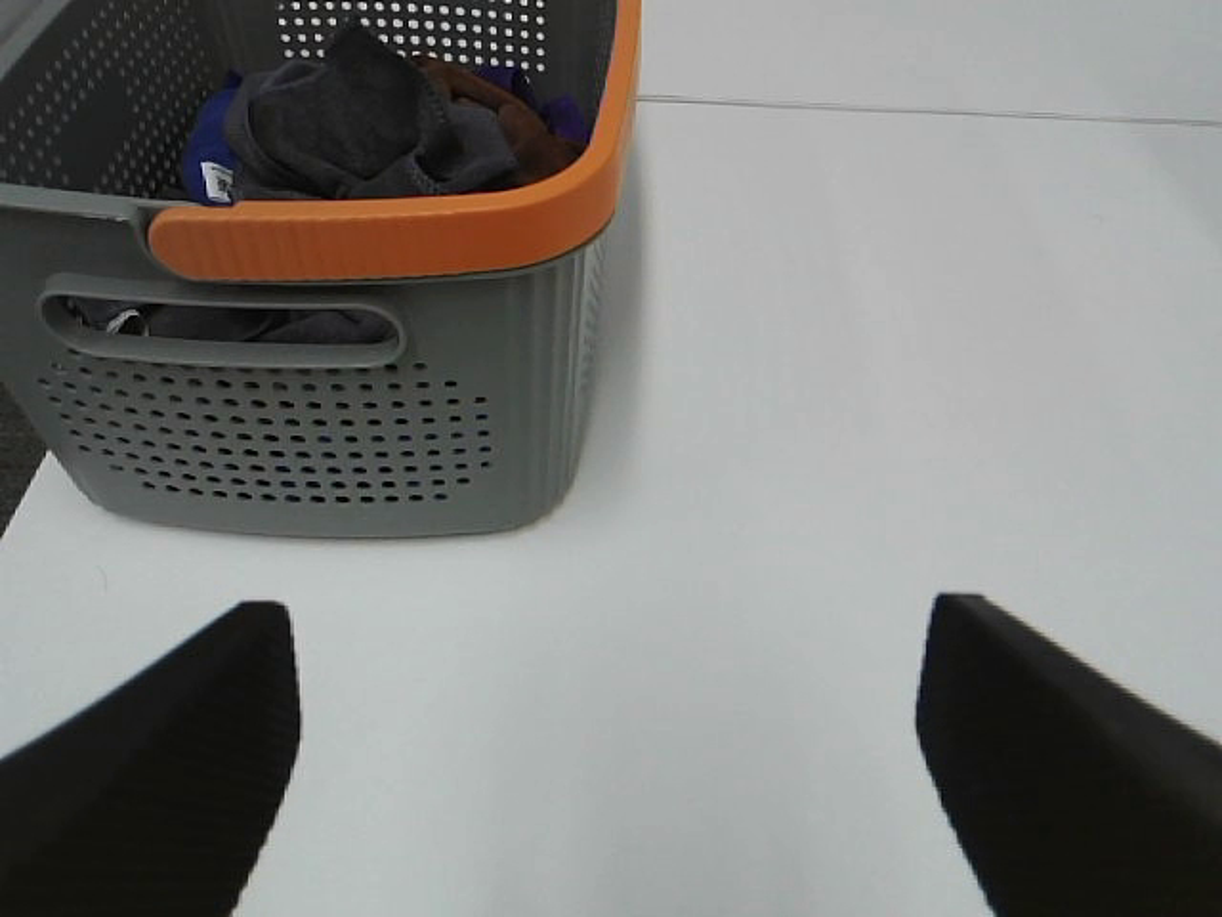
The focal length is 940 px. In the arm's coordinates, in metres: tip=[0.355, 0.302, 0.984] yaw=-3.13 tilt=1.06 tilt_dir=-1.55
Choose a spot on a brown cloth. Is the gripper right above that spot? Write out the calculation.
Brown cloth: pixel (506, 115)
Going straight down, the gripper lands: below the image
Gap right in the image ~ -0.052 m
Gap up in the image ~ 0.406 m
Image right, in the arm's axes = (cos(yaw), sin(yaw)) = (cos(-3.13), sin(-3.13)) = (-1.000, -0.012)
Image up, in the arm's axes = (-sin(yaw), cos(yaw)) = (0.012, -1.000)
Move = gap right * image right + gap up * image up = -0.052 * (-1.000, -0.012) + 0.406 * (0.012, -1.000) = (0.057, -0.405) m
New position = tip + move = (0.355, 0.302) + (0.057, -0.405) = (0.412, -0.103) m
Distance to move = sqrt(0.057**2 + (-0.405)**2) = 0.409 m
Lined up (within 0.02 m)? 0.409 >= 0.02, so no
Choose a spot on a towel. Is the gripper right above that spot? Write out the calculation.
Towel: pixel (354, 130)
Going straight down, the gripper lands: below the image
Gap right in the image ~ -0.122 m
Gap up in the image ~ 0.354 m
Image right, in the arm's axes = (cos(yaw), sin(yaw)) = (cos(-3.13), sin(-3.13)) = (-1.000, -0.012)
Image up, in the arm's axes = (-sin(yaw), cos(yaw)) = (0.012, -1.000)
Move = gap right * image right + gap up * image up = -0.122 * (-1.000, -0.012) + 0.354 * (0.012, -1.000) = (0.126, -0.353) m
New position = tip + move = (0.355, 0.302) + (0.126, -0.353) = (0.481, -0.051) m
Distance to move = sqrt(0.126**2 + (-0.353)**2) = 0.375 m
Lined up (within 0.02 m)? 0.375 >= 0.02, so no
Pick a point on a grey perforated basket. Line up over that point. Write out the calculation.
Grey perforated basket: pixel (325, 430)
Going straight down, the gripper lands: below the image
Gap right in the image ~ -0.105 m
Gap up in the image ~ 0.176 m
Image right, in the arm's axes = (cos(yaw), sin(yaw)) = (cos(-3.13), sin(-3.13)) = (-1.000, -0.012)
Image up, in the arm's axes = (-sin(yaw), cos(yaw)) = (0.012, -1.000)
Move = gap right * image right + gap up * image up = -0.105 * (-1.000, -0.012) + 0.176 * (0.012, -1.000) = (0.107, -0.175) m
New position = tip + move = (0.355, 0.302) + (0.107, -0.175) = (0.462, 0.127) m
Distance to move = sqrt(0.107**2 + (-0.175)**2) = 0.205 m
Lined up to begin with (within 0.02 m)? 0.205 >= 0.02, so no
